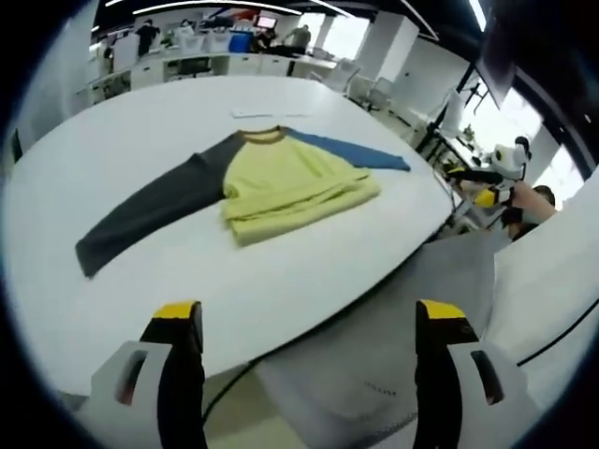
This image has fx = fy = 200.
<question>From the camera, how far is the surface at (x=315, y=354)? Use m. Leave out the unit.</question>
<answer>0.219</answer>
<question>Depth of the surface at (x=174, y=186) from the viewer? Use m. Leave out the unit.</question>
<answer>0.301</answer>
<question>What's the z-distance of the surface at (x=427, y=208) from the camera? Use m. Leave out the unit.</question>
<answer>0.509</answer>
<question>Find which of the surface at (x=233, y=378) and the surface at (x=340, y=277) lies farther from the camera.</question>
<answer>surface at (x=340, y=277)</answer>
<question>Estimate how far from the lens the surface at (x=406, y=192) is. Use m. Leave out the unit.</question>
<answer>0.520</answer>
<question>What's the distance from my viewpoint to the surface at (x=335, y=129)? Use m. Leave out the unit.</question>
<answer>0.640</answer>
